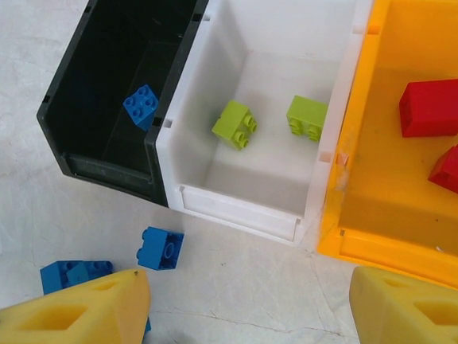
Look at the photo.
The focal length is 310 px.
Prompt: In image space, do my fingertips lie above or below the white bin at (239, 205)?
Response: below

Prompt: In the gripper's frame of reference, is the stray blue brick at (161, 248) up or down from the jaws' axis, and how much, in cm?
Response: 9.7 cm down

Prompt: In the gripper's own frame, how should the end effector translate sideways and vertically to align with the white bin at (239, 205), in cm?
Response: 0.5 cm to the left, then 5.4 cm down

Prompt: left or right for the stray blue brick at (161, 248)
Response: left

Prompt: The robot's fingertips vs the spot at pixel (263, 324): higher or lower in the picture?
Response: higher

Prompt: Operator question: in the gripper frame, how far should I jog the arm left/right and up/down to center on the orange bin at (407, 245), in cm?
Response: 10.0 cm to the right, then 5.7 cm down

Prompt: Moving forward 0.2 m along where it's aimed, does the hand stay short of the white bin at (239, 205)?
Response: no

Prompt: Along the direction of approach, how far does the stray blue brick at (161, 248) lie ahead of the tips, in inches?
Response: 5.0 in

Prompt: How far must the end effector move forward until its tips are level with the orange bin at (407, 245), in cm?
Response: 8.4 cm

